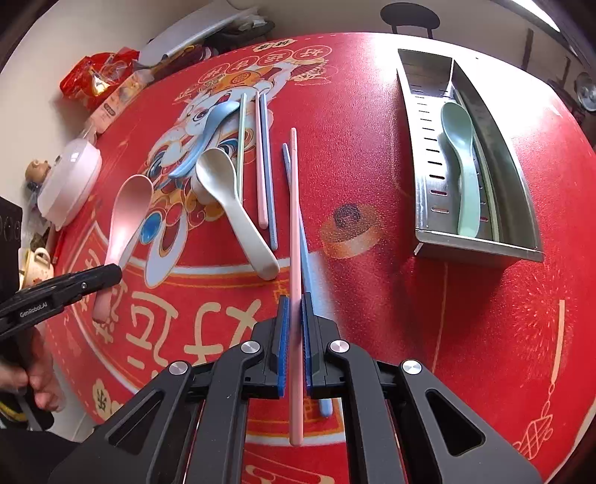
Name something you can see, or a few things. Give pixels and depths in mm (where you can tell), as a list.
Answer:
- pink chopstick (294,208): 149 mm
- red mat (372,317): 135 mm
- blue chopstick (304,253)
- green spoon (460,156): 146 mm

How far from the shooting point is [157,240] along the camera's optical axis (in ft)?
0.690

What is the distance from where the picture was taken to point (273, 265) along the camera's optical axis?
15.5 centimetres

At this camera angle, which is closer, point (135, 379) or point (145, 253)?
point (135, 379)

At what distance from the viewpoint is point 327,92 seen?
234 mm

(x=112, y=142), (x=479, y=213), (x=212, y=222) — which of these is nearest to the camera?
(x=479, y=213)

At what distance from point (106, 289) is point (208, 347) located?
109 millimetres

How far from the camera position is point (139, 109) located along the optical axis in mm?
437

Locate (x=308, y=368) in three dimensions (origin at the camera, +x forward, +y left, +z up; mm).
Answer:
(73, -5, -42)

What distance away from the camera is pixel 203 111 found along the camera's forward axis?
293mm

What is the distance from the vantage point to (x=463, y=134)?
15.1 centimetres

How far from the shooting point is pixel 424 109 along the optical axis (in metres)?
0.188

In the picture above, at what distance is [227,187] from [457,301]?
7.92 inches

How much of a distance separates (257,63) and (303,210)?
36.5 centimetres

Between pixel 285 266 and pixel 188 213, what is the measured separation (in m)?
0.120

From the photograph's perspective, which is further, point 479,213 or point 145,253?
point 145,253

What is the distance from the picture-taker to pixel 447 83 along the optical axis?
0.653 ft

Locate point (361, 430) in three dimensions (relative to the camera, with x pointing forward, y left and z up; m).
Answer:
(0.043, -0.017, -0.046)
